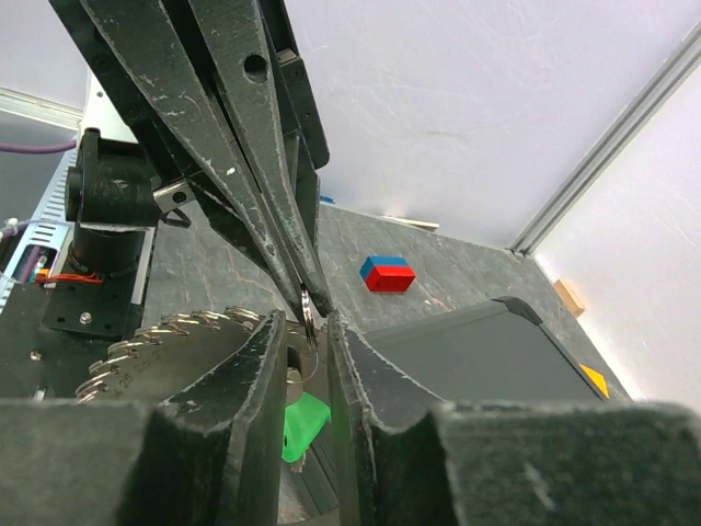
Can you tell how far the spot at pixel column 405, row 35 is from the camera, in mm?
Approximately 694 mm.
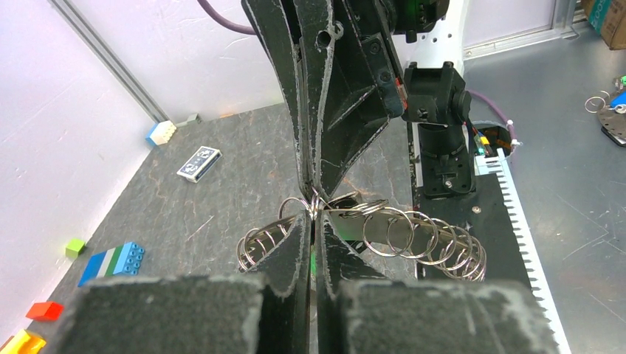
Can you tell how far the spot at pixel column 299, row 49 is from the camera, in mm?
Approximately 168 mm.
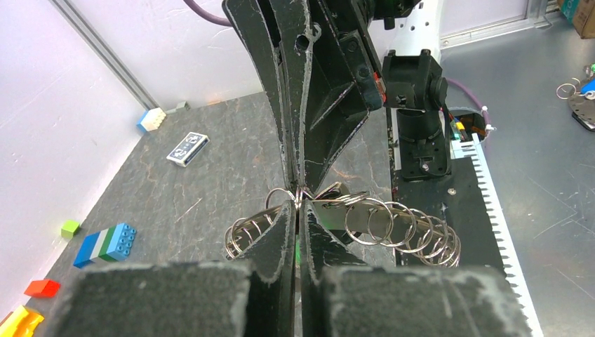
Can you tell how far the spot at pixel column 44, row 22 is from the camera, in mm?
Approximately 710 mm.
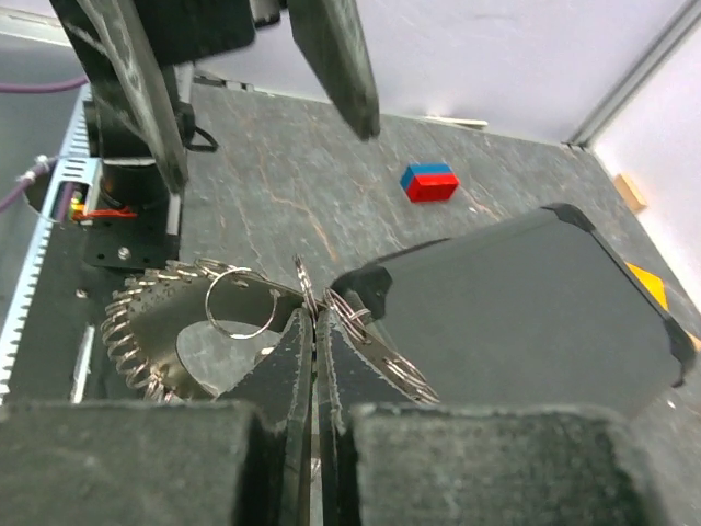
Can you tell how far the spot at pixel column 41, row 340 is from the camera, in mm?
Approximately 365 mm.
